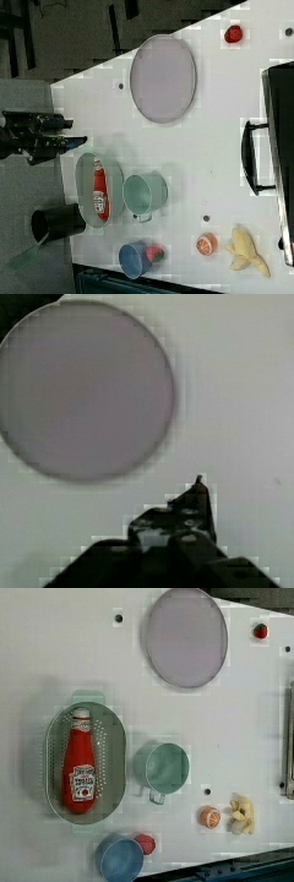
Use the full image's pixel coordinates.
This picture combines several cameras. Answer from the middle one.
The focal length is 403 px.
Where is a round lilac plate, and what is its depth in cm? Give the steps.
Location: (81, 388)
Opposite edges: (83, 301), (83, 480)
Size in the image = 480 - 301 = 179 px
Actual size ≈ 22.4 cm
Distance from the camera = focal length × actual size / size in the image = 403 × 22.4 / 179 = 50.4 cm
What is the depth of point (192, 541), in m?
0.109
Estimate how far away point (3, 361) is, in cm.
49.6
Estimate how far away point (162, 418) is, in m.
0.520
